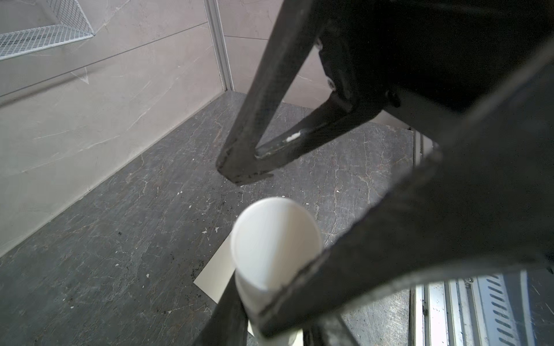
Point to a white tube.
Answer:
(273, 239)

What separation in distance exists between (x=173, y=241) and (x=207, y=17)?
27.77 inches

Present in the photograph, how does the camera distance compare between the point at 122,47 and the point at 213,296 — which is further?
the point at 122,47

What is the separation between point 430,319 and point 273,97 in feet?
1.30

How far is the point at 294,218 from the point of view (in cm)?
5.2

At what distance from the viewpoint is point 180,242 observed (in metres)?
0.38

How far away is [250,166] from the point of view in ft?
0.26

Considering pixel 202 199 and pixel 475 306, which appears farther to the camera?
pixel 202 199

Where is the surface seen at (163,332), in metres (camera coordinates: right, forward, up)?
(-0.169, 0.289, -0.236)

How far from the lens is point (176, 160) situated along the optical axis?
0.54 m

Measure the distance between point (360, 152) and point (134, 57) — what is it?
0.66 metres

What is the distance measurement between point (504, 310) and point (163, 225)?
23.47 inches

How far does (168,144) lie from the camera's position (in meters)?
0.59

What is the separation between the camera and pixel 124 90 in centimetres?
52.0

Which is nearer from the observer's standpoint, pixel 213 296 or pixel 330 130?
pixel 330 130

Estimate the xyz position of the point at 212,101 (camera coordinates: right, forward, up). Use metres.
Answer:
(-0.254, 0.763, 0.230)

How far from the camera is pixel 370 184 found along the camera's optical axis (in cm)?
45.6

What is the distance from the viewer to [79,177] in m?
0.48
